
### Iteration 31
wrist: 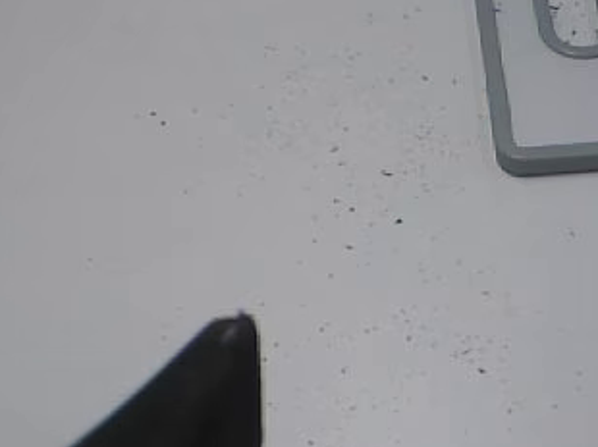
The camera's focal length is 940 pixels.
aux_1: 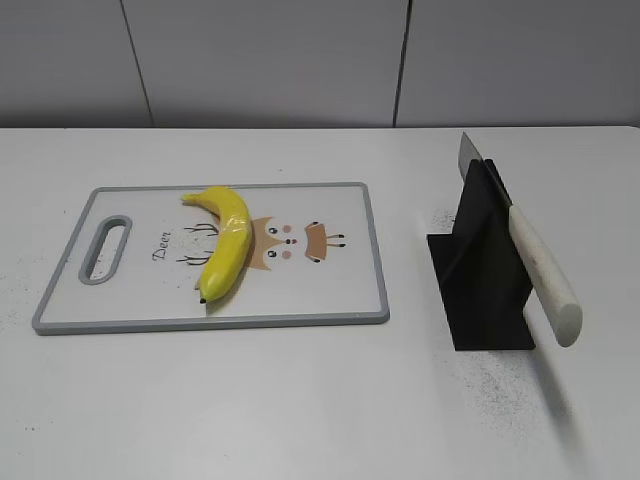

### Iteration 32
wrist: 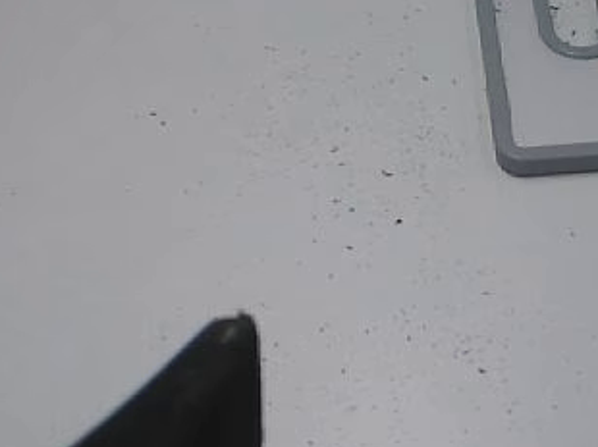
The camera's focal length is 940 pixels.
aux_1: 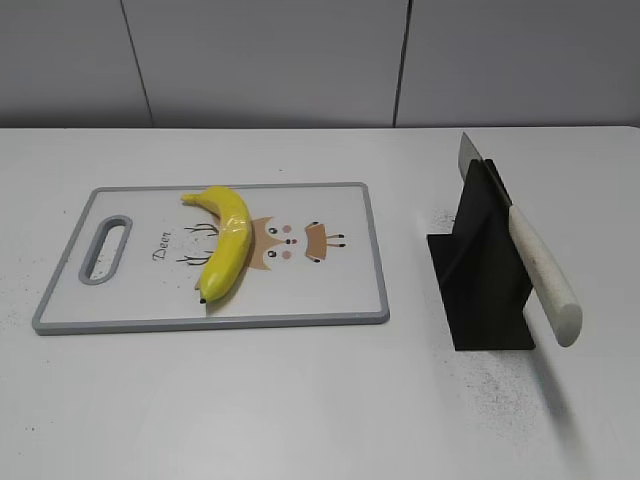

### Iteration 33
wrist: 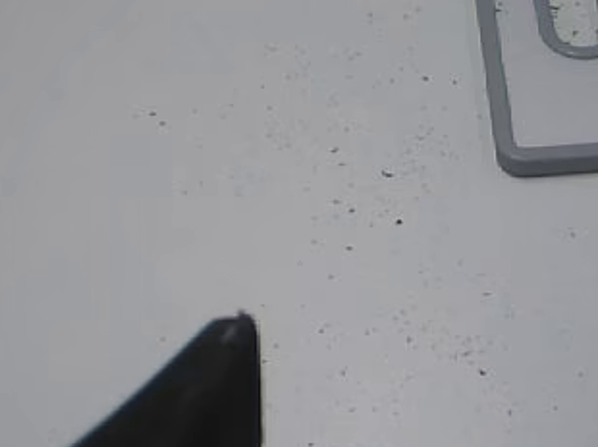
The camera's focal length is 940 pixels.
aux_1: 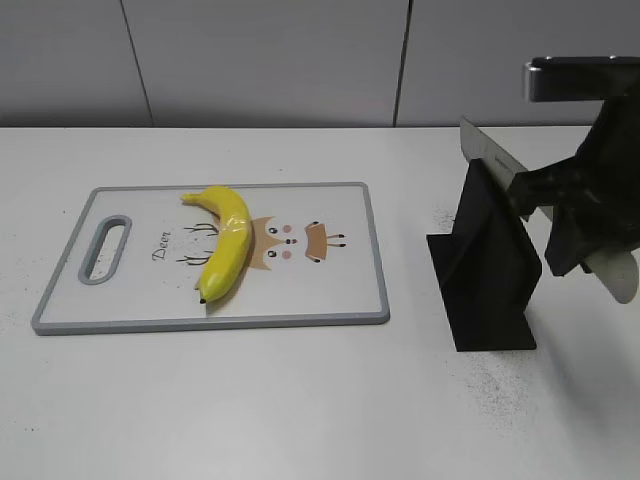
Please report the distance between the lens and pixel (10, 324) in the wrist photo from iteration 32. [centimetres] 39.8cm
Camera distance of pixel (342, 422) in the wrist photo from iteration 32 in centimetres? 35.3cm
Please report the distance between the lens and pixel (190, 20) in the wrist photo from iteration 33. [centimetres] 47.7cm
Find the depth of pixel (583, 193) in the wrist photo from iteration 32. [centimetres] 38.8cm
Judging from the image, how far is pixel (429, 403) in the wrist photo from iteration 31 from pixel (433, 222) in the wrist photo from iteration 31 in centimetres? 7.8cm
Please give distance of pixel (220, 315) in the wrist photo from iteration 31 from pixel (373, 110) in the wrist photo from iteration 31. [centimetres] 11.7cm
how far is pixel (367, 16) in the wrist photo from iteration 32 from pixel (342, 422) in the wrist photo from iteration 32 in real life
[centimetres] 20.7cm
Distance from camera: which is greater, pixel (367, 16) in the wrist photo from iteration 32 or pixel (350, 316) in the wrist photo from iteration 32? pixel (367, 16) in the wrist photo from iteration 32
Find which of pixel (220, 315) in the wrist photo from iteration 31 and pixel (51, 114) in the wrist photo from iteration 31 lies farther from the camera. pixel (51, 114) in the wrist photo from iteration 31
